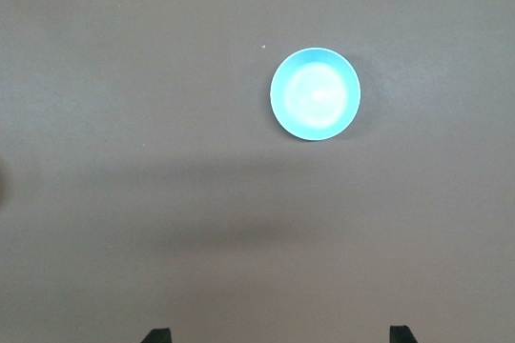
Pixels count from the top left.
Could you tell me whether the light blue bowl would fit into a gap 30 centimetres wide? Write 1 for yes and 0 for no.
1
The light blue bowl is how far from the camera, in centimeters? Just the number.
52.3
